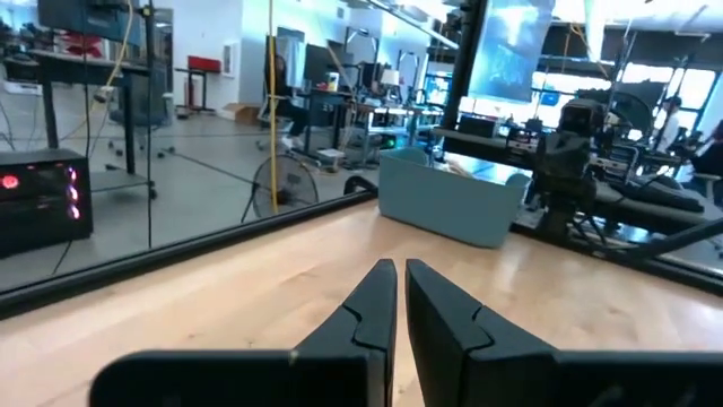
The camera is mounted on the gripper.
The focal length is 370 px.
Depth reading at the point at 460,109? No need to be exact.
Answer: 1.2m
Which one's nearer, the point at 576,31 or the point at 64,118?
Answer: The point at 64,118
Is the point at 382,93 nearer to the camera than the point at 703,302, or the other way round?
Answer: The point at 703,302
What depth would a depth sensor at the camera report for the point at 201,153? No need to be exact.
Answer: 4.8m
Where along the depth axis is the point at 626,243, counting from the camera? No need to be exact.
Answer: 0.7m
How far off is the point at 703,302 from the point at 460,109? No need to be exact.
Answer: 0.8m
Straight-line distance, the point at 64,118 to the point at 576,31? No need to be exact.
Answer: 5.5m
